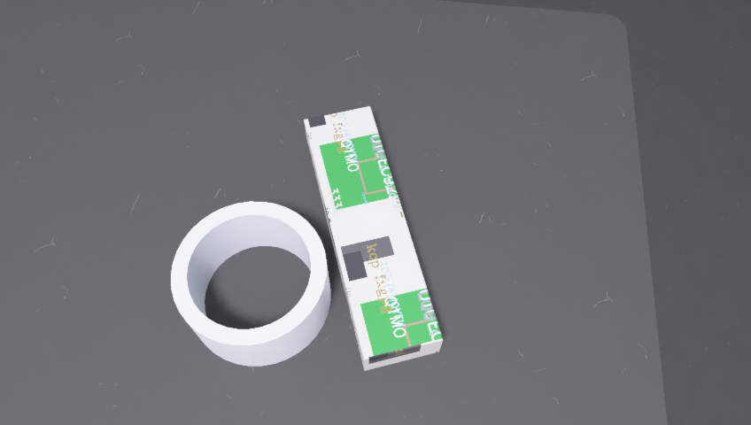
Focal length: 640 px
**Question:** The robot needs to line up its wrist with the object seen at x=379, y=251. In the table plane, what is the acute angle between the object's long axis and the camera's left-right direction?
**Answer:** 76°

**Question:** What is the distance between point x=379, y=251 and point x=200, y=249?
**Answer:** 4.5 inches

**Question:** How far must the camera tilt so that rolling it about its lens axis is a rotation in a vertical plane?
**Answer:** 62°

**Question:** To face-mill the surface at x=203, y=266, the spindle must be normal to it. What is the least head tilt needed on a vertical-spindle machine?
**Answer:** 90°

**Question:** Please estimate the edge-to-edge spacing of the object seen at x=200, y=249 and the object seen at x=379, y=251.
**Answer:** 0.3 inches

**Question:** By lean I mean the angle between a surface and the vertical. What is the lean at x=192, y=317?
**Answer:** 90°

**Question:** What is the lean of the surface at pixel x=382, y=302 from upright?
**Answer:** 90°

